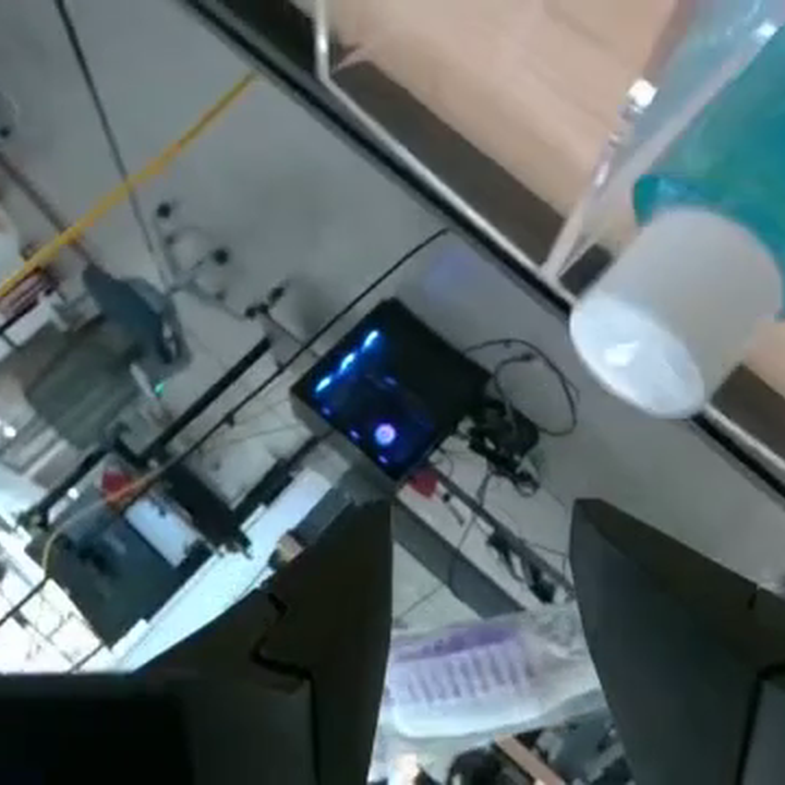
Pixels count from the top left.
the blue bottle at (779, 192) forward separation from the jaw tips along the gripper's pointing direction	0.016 metres.
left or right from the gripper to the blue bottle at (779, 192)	Right.
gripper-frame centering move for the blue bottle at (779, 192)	0.046 metres to the right, 0.048 metres up.
